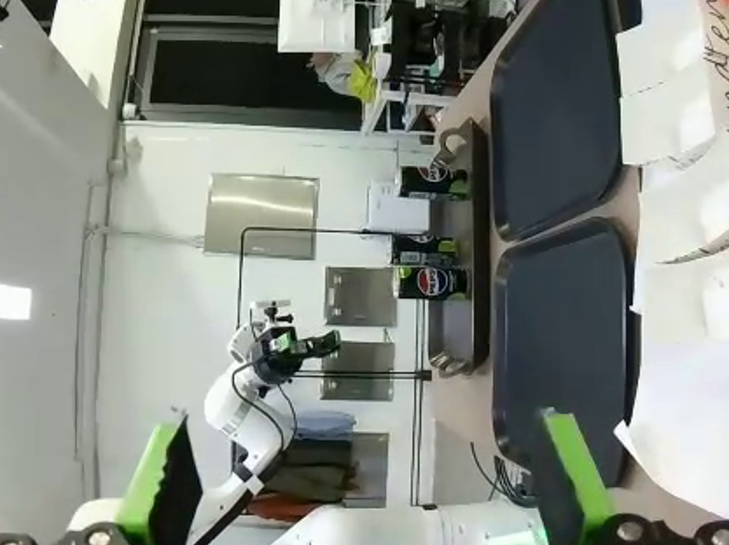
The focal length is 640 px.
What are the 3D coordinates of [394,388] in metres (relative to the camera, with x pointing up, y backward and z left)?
(-0.766, -4.156, -0.199)

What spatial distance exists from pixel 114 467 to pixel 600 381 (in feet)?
13.829

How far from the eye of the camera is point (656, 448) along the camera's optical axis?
0.405 metres

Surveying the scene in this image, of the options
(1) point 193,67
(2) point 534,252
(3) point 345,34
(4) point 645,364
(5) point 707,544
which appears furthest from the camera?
(1) point 193,67

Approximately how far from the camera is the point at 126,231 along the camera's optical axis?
4.032 m

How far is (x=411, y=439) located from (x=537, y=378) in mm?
3669

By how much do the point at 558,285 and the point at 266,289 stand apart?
3582 millimetres

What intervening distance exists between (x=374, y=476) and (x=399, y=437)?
0.317 meters

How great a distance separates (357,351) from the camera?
13.589ft

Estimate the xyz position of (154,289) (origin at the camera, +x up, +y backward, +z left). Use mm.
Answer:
(-115, -4051, 1381)

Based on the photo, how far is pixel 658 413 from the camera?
40.9cm

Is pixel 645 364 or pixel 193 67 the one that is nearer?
pixel 645 364

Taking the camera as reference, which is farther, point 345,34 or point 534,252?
point 345,34

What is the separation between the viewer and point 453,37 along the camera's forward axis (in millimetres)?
2814

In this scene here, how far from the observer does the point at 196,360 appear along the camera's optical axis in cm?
407.6

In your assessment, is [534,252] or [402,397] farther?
[402,397]

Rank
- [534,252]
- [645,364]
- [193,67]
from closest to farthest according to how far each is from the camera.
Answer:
[645,364] → [534,252] → [193,67]

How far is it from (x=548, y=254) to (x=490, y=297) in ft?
0.598

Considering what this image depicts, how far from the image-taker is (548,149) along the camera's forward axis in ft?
2.090

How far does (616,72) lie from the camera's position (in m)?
0.501

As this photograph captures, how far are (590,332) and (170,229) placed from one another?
12.533 feet

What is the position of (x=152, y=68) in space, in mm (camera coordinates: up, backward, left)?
(1379, -4010, 1428)

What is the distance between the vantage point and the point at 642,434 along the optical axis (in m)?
0.423
